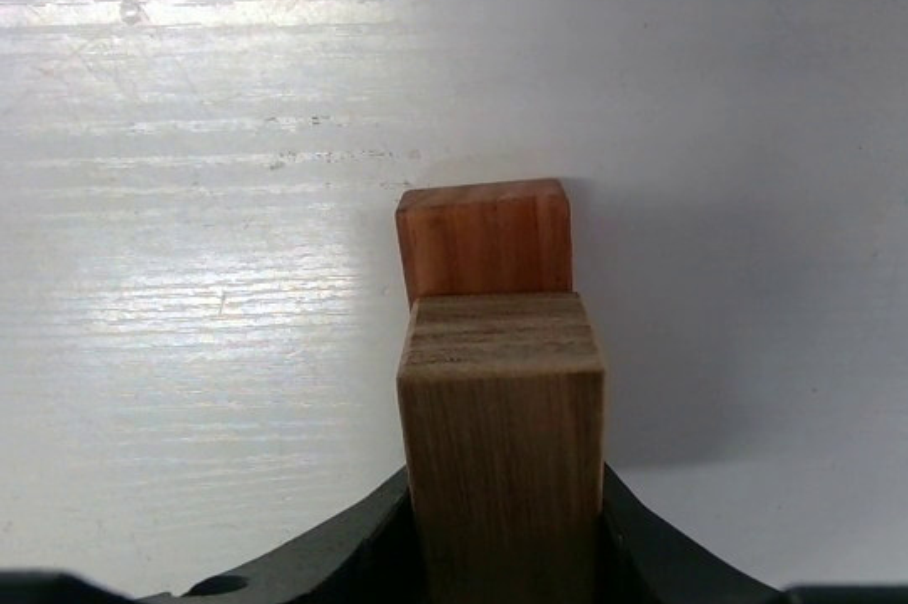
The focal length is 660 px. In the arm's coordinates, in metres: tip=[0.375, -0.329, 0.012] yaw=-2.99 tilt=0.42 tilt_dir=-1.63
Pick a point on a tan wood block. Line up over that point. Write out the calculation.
Tan wood block: at (500, 373)
Spot straight below the gripper: (508, 459)
Offset right in the picture ≈ -0.003 m
Offset up in the picture ≈ 0.042 m
Picture right, in the arm's axes = (cos(yaw), sin(yaw)) = (cos(-2.99), sin(-2.99)) = (-0.989, -0.151)
Picture up, in the arm's axes = (-sin(yaw), cos(yaw)) = (0.151, -0.989)
Move = offset right * picture right + offset up * picture up = -0.003 * (-0.989, -0.151) + 0.042 * (0.151, -0.989) = (0.009, -0.041) m
Goal = tip + move = (0.375, -0.329) + (0.009, -0.041) = (0.384, -0.370) m
Distance to move = sqrt(0.009^2 + (-0.041)^2) = 0.042 m
Lined up before moving (within 0.02 m)? 0.042 >= 0.02, so no
